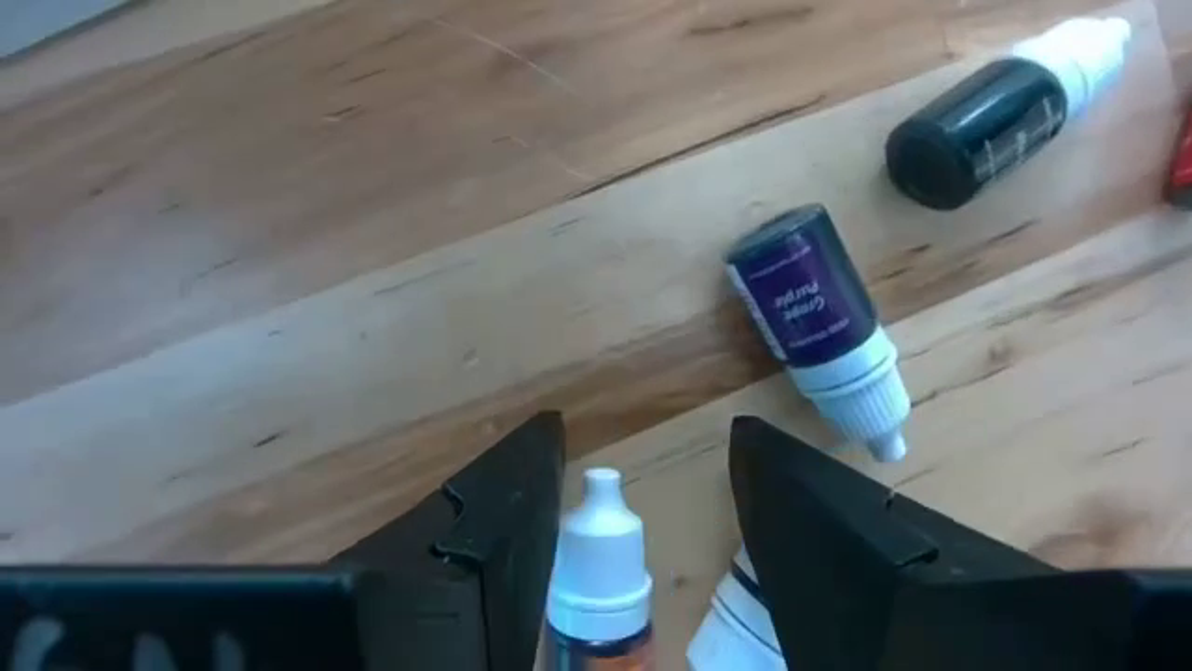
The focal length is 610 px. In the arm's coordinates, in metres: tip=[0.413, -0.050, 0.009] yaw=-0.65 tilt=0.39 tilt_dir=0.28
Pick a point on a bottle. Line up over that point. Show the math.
Bottle: pixel (600, 558)
Where the gripper would land: (656, 446)
Gap right in the image ≈ -0.012 m
Gap up in the image ≈ -0.017 m
Image right, in the arm's axes = (cos(yaw), sin(yaw)) = (cos(-0.65), sin(-0.65)) = (0.796, -0.605)
Image up, in the arm's axes = (-sin(yaw), cos(yaw)) = (0.605, 0.796)
Move = gap right · image right + gap up · image up = -0.012 · (0.796, -0.605) + (-0.017) · (0.605, 0.796) = (-0.020, -0.006) m
Target = tip + move = (0.413, -0.050) + (-0.020, -0.006) = (0.393, -0.056) m
Length of the move = √((-0.020)² + (-0.006)²) = 0.021 m
Lined up already (within 0.02 m)? 0.021 ≥ 0.02, so no
